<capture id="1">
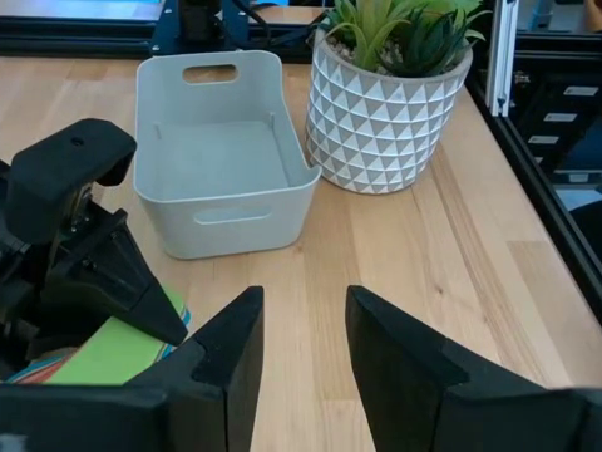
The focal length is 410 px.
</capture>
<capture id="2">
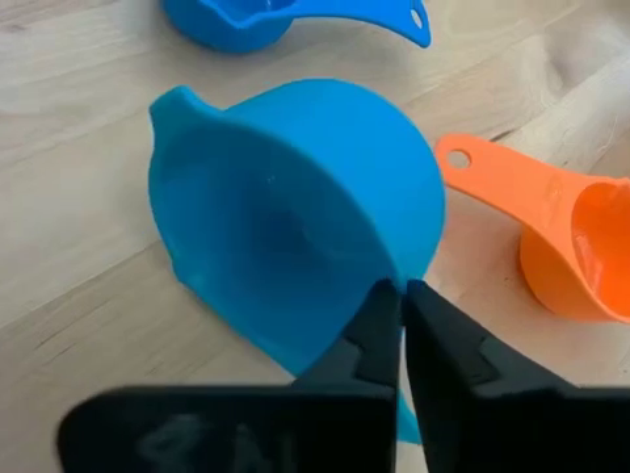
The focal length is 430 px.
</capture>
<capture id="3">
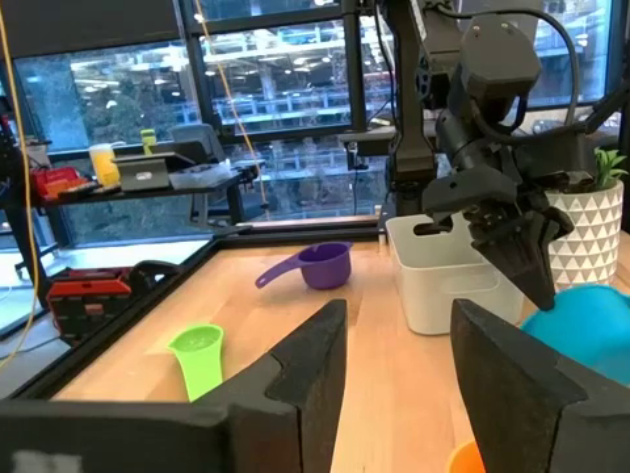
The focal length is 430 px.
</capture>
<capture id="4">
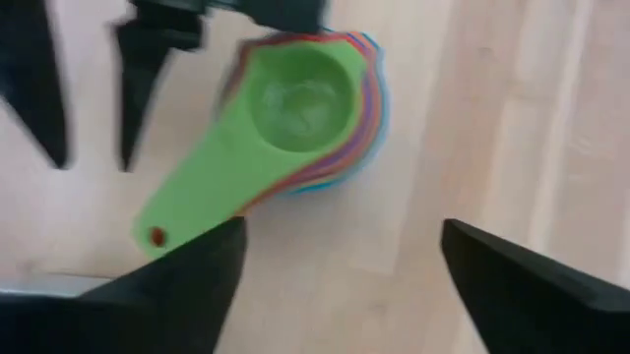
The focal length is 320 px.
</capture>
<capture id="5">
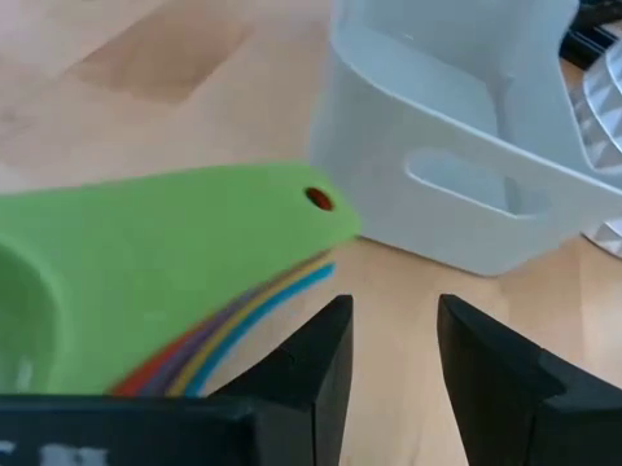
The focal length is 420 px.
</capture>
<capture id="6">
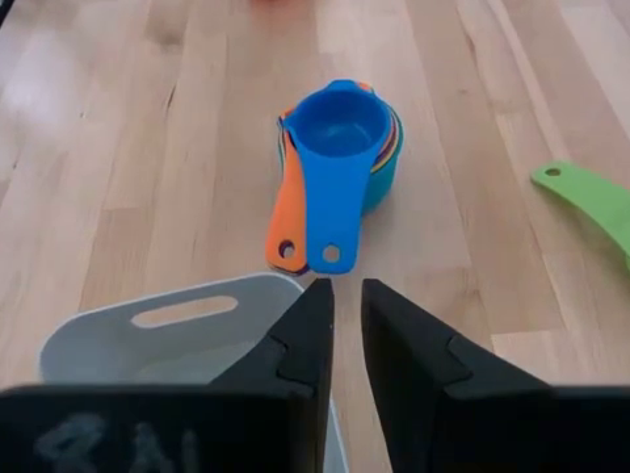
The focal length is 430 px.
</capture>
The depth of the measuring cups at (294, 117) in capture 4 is 0.156 m.
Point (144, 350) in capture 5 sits 0.077 m from the camera.
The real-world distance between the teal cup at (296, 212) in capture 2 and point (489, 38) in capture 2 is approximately 0.195 m.
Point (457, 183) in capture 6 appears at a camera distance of 0.327 m.
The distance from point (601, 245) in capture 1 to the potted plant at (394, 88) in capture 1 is 0.265 m.
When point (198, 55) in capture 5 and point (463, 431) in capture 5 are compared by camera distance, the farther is point (198, 55) in capture 5.
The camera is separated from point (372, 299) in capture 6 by 0.096 m.
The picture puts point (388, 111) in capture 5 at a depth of 0.131 m.
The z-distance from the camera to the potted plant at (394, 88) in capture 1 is 0.317 m.
